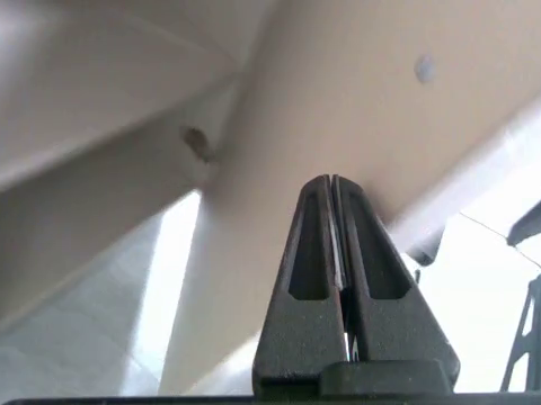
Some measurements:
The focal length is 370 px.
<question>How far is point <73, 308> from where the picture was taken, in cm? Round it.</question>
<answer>About 64 cm</answer>
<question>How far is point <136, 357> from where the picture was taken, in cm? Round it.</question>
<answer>About 65 cm</answer>
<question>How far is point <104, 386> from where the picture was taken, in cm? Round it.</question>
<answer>About 60 cm</answer>
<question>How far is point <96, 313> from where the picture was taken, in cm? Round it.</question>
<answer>About 65 cm</answer>
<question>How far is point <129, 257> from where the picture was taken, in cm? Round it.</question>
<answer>About 72 cm</answer>
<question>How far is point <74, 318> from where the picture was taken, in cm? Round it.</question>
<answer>About 63 cm</answer>
